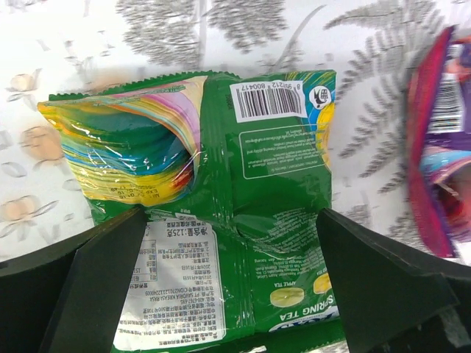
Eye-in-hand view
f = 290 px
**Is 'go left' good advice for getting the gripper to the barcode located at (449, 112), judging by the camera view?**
no

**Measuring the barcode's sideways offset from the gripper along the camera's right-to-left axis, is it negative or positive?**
negative

